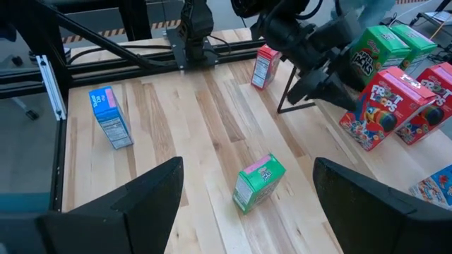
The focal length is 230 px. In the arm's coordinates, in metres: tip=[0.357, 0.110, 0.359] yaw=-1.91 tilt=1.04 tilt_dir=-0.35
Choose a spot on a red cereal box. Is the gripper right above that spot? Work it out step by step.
Red cereal box: at (388, 109)
Where the gripper would land: below the picture
Gap right in the picture ~ 0.223 m
Gap up in the picture ~ 0.176 m
Picture right, in the arm's axes = (cos(yaw), sin(yaw)) = (cos(-1.91), sin(-1.91)) = (-0.333, -0.943)
Picture up, in the arm's axes = (-sin(yaw), cos(yaw)) = (0.943, -0.333)
Move = gap right * picture right + gap up * picture up = 0.223 * (-0.333, -0.943) + 0.176 * (0.943, -0.333) = (0.092, -0.269) m
Target = tip + move = (0.357, 0.110) + (0.092, -0.269) = (0.449, -0.159) m
Distance to move = sqrt(0.092**2 + (-0.269)**2) = 0.284 m
Lined up (within 0.02 m)? 0.284 >= 0.02, so no
